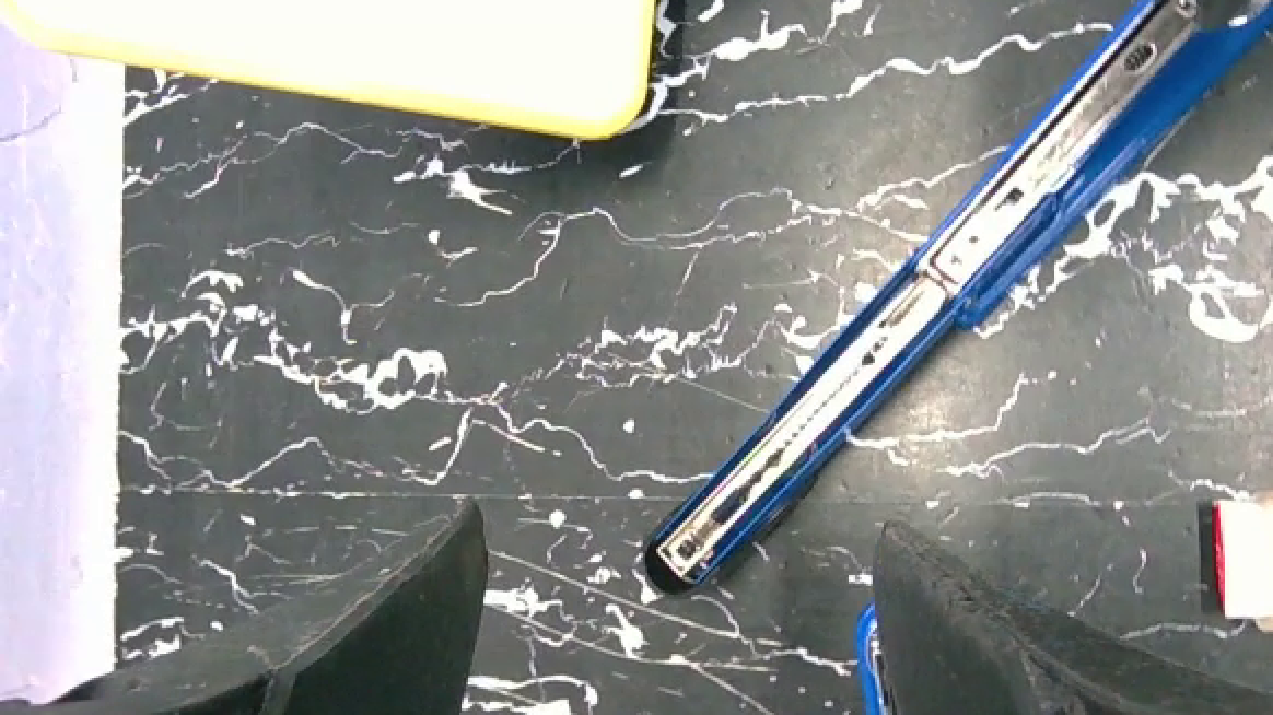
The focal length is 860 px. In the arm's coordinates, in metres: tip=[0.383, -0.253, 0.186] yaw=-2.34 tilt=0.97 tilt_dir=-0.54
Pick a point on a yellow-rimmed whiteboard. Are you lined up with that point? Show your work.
Yellow-rimmed whiteboard: at (493, 12)
Going straight down, the gripper lands at: (831, 510)
Error right in the picture: about -0.109 m
Error up in the picture: about 0.176 m
Picture right, in the arm's axes = (cos(yaw), sin(yaw)) = (cos(-2.34), sin(-2.34)) = (-0.696, -0.718)
Picture up, in the arm's axes = (-sin(yaw), cos(yaw)) = (0.718, -0.696)
Move = error right * picture right + error up * picture up = -0.109 * (-0.696, -0.718) + 0.176 * (0.718, -0.696) = (0.202, -0.044) m
New position = tip + move = (0.383, -0.253) + (0.202, -0.044) = (0.585, -0.297) m
Distance to move = sqrt(0.202^2 + (-0.044)^2) = 0.207 m
Lined up (within 0.02 m)? 0.207 >= 0.02, so no
